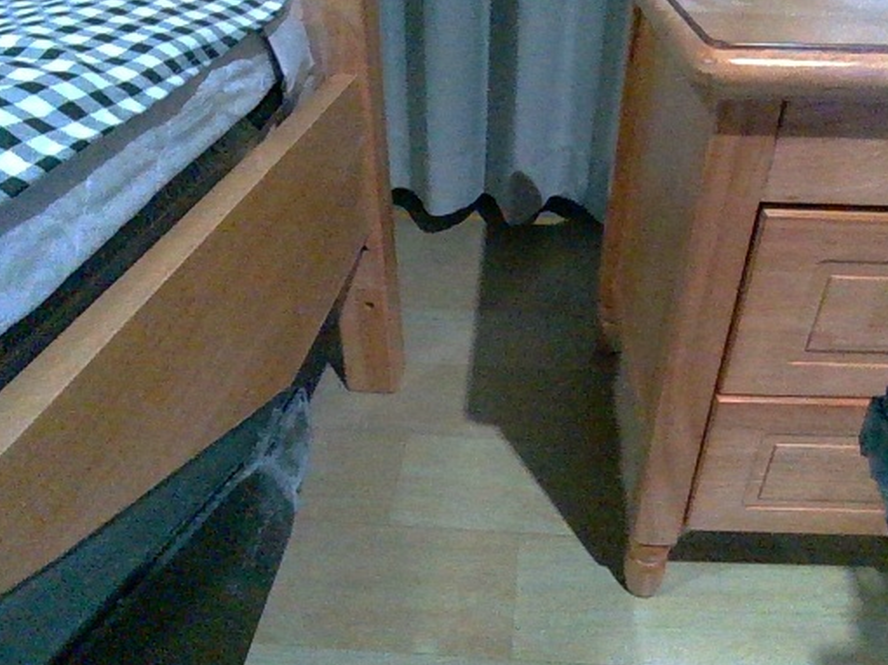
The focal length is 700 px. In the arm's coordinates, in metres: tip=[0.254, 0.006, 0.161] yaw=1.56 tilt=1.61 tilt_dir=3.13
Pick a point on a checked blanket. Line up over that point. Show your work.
Checked blanket: pixel (96, 20)
Where the gripper would land: below the picture
Error right in the picture: about -0.240 m
Error up in the picture: about 0.320 m
Picture right, in the arm's axes = (cos(yaw), sin(yaw)) = (cos(1.56), sin(1.56)) = (0.011, 1.000)
Picture up, in the arm's axes = (-sin(yaw), cos(yaw)) = (-1.000, 0.011)
Move = error right * picture right + error up * picture up = -0.240 * (0.011, 1.000) + 0.320 * (-1.000, 0.011) = (-0.323, -0.236) m
New position = tip + move = (0.254, 0.006) + (-0.323, -0.236) = (-0.069, -0.230) m
Distance to move = sqrt((-0.323)^2 + (-0.236)^2) = 0.400 m
Lined up already (within 0.02 m)? 0.400 >= 0.02, so no
